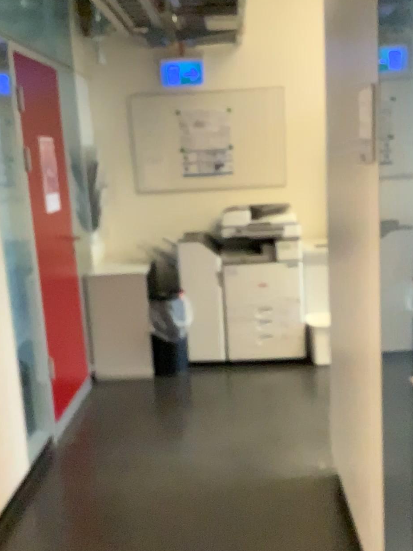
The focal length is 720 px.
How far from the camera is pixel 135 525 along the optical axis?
3.02 m

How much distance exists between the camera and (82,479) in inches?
139

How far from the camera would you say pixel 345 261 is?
2709 millimetres

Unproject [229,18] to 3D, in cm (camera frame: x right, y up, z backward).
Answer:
(13, 146, -416)

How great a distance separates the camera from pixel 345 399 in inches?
111

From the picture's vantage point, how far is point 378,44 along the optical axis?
2.04m

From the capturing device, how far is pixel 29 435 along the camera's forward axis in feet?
12.3

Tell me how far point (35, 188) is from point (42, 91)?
59cm

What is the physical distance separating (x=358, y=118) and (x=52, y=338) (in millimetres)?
2319

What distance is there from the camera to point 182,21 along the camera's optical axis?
4287 mm

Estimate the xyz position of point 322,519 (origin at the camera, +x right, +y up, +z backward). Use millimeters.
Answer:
(492, -1032, -2995)

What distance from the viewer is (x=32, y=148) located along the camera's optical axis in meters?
3.94

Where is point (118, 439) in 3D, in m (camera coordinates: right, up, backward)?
(-0.49, -0.92, -4.01)

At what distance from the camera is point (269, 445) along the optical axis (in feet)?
12.4
